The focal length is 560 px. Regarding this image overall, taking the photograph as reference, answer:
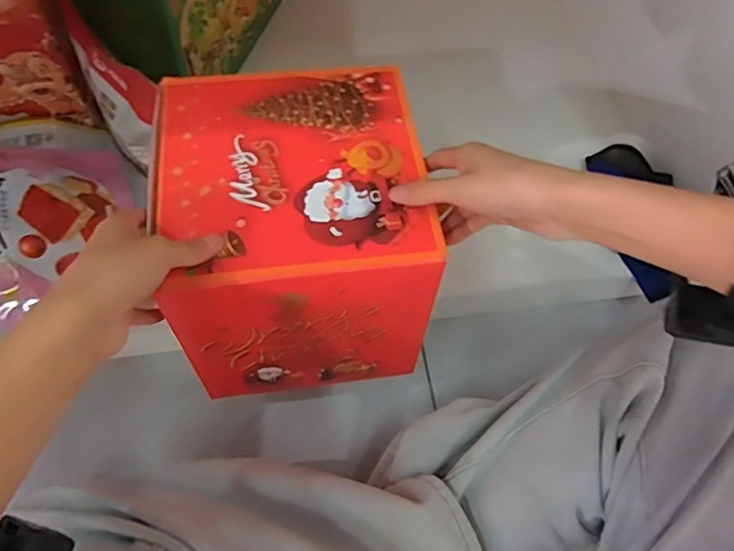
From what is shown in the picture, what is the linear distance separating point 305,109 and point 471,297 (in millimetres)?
336

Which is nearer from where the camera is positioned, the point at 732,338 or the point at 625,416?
the point at 732,338

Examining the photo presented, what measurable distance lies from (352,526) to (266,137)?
12.12 inches

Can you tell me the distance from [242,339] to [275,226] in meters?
0.103

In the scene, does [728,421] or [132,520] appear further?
[728,421]

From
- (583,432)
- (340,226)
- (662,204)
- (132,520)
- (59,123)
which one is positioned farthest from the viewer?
(59,123)

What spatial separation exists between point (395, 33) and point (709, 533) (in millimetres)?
773

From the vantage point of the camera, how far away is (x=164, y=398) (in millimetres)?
637

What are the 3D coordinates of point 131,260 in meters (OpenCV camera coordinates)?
(-0.127, -0.008, 0.305)

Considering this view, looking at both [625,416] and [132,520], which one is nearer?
[132,520]

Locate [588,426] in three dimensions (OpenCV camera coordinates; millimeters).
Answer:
(173, 118, 442)

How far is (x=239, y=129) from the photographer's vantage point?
44.4 cm

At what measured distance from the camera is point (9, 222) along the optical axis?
541mm

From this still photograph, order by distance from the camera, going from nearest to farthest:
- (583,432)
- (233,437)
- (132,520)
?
(132,520) → (583,432) → (233,437)

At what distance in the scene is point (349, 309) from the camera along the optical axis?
0.430 m

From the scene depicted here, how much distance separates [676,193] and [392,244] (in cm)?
17.4

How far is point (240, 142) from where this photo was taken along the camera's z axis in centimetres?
43.8

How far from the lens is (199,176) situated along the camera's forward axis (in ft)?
1.366

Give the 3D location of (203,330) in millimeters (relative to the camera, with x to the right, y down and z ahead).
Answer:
(-124, 41, 428)

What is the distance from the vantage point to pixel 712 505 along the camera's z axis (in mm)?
395

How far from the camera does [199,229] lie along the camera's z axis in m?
0.391

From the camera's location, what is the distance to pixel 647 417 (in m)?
0.420

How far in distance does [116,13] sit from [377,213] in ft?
1.340
